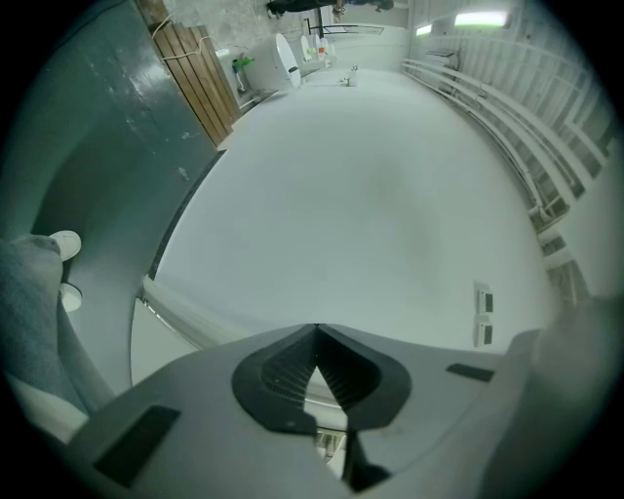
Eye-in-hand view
is there a white wall here
Yes

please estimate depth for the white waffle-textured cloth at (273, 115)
No white waffle-textured cloth in this image

